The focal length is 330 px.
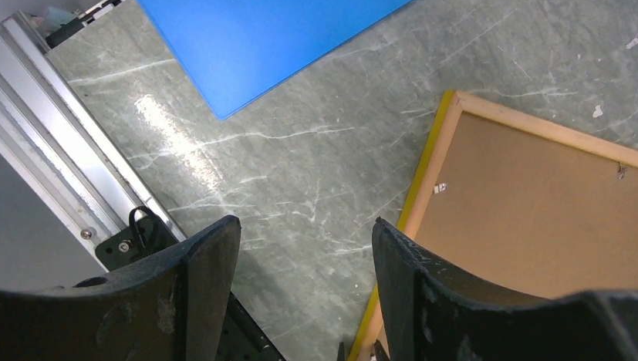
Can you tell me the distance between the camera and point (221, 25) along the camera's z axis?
29.3 centimetres

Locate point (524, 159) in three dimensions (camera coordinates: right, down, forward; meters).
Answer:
(0.220, -0.023, 0.353)

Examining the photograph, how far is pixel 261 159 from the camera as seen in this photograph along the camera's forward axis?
329mm

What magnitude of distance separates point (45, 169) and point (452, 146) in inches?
15.60

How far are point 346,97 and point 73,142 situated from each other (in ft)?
0.85

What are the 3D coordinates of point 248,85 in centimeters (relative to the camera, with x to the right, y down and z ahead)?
(-6.5, -8.8, 30.8)

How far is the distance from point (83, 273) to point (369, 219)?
0.30m

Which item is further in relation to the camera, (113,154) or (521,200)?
(521,200)

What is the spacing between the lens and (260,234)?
1.138 feet

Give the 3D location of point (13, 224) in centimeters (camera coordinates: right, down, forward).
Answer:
(-29.8, 4.3, 32.1)

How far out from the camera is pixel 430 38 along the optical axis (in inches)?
12.46

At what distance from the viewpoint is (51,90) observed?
29.6 centimetres

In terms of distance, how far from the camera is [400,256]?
0.10m

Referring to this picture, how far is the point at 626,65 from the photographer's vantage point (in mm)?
339

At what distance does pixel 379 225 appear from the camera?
13.4 cm

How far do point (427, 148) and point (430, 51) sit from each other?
9.3cm

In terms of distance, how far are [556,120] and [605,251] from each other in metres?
0.18

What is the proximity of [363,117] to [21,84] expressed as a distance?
310mm

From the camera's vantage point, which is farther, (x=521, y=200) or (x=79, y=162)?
(x=521, y=200)

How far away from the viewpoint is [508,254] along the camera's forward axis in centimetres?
37.7
